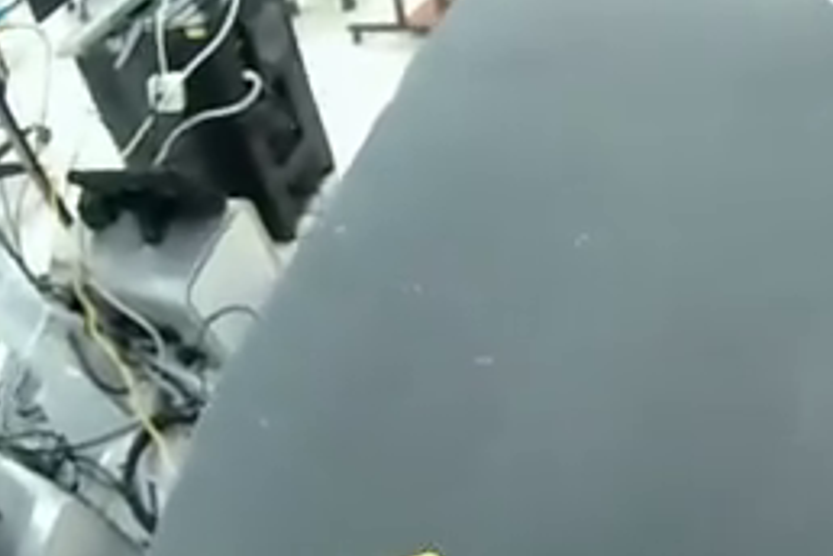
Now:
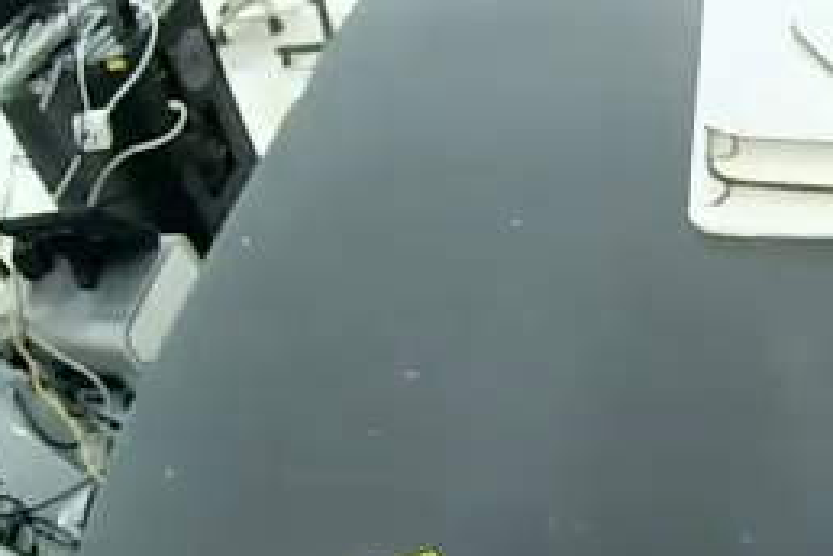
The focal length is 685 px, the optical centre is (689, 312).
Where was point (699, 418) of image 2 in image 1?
[727, 415]
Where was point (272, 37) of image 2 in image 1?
[345, 13]
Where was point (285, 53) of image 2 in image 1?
[357, 30]
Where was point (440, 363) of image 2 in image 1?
[514, 349]
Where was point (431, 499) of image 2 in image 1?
[498, 460]
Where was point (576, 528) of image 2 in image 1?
[617, 494]
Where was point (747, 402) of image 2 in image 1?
[768, 406]
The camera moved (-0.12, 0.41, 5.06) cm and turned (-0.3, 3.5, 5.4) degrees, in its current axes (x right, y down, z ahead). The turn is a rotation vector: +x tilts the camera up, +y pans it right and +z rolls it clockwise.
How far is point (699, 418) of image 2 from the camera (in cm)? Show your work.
In image 1: (727, 415)
Lens distortion: small
Corrected for the turn = (727, 415) rotated by (0.3, -3.5, -5.4) degrees = (694, 409)
Parallax in y = 409 - 418 = -9 px, too small to triangulate
Estimated depth: about 24.4 cm
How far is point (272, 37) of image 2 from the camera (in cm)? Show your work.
In image 1: (345, 13)
Lens distortion: too large to triangulate
Estimated depth: about 185.3 cm
